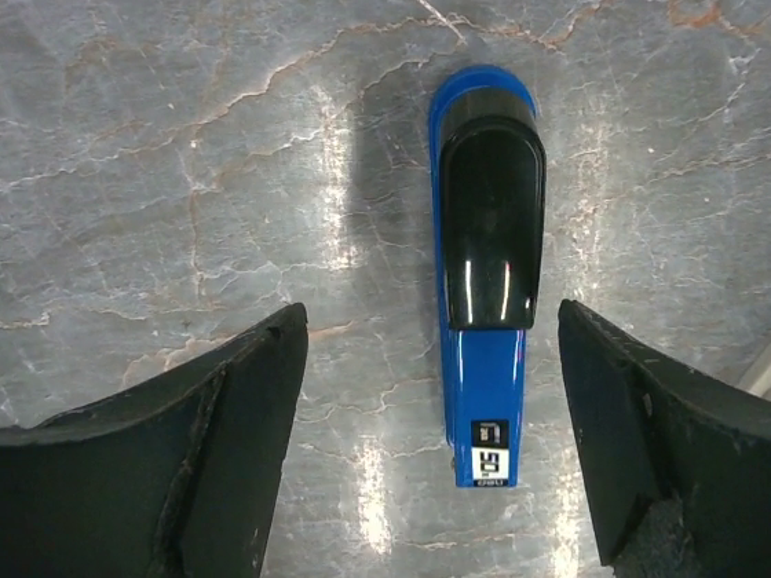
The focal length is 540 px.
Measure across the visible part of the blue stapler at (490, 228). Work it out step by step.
Real span ≈ 15.2 cm
Edges: (482, 66), (505, 486)
Apparent span = √((505 - 482)² + (486 - 66)²) = 421 px
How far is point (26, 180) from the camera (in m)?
0.199
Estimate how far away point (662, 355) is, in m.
0.107
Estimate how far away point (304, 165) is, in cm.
19.5
